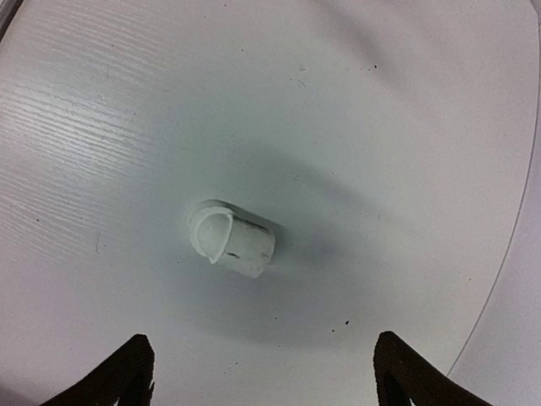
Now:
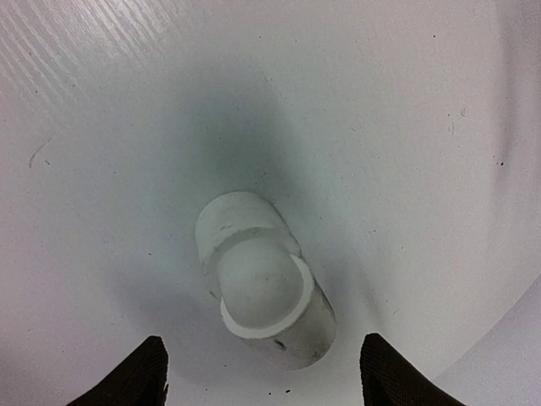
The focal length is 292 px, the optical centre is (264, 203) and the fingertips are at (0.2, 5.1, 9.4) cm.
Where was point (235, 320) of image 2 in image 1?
[208, 255]
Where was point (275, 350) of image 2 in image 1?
[235, 260]
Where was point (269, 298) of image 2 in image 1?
[215, 235]
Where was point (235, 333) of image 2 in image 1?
[212, 263]
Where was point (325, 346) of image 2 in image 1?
[267, 248]
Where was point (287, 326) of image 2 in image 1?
[226, 243]
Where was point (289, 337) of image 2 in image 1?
[232, 247]
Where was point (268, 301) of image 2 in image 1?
[215, 237]
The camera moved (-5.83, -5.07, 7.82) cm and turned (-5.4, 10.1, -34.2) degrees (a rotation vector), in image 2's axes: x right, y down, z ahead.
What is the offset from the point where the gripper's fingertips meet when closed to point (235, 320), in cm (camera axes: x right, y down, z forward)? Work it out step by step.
Same point in image 1: (208, 255)
Lens distortion: small
Corrected for the turn = (208, 255) rotated by (5.4, -10.1, 34.2) degrees = (143, 173)
Parallax in y = 173 − 320 = -147 px
Pixels from centre = 173 − 203 = -30 px
Depth = (focal length × move down − pixels from centre × move ahead) / parallax = (292 × (-5.07) − (-30) × 7.82) / (-147) = (-1480.44 − (-234.6)) / (-147) = -1245.84 / (-147) = 8.5 cm
Right of the camera ≈ -0.9 cm
Down from the camera ≈ 3.6 cm
Offset = (right, down, depth) − fingertips = (-0.9, 3.6, 8.5) − (0.2, 5.1, 9.4) = (-1.1, -1.5, -0.9) cm
If I closed now, would that point be between the fingertips? no
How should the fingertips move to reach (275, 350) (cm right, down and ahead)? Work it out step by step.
Same point in image 1: (235, 260)
Lens distortion: large, but it mostly cancels out here
Corrected for the turn = (235, 260) rotated by (5.4, -10.1, 34.2) degrees = (165, 193)
Parallax in y = 193 − 350 = -157 px
Pixels from centre = 193 − 203 = -10 px
Depth = (focal length × move down − pixels from centre × move ahead) / parallax = (292 × (-5.07) − (-10) × 7.82) / (-157) = (-1480.44 − (-78.2)) / (-157) = -1402.24 / (-157) = 8.9 cm
Right of the camera ≈ 0.4 cm
Down from the camera ≈ 4.9 cm
Offset = (right, down, depth) − fingertips = (0.4, 4.9, 8.9) − (0.2, 5.1, 9.4) = (0.2, -0.2, -0.5) cm
If I closed now, would that point be between the fingertips? yes
